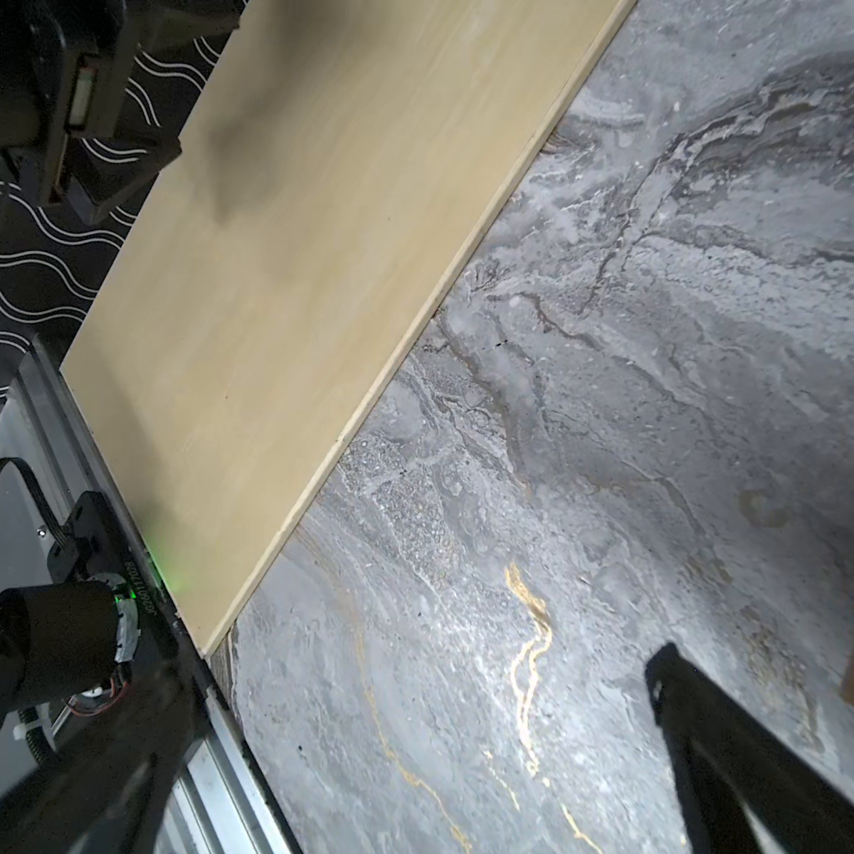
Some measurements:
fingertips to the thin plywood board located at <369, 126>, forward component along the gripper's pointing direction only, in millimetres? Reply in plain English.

The gripper's remaining advance to be level with the thin plywood board located at <369, 126> is 267 millimetres.

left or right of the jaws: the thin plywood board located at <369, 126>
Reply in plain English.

The thin plywood board located at <369, 126> is positioned to the gripper's left.

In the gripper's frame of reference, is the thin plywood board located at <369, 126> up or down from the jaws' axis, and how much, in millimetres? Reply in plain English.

For the arm to point straight at the thin plywood board located at <369, 126>, its up/down shift in the gripper frame is 106 millimetres up.

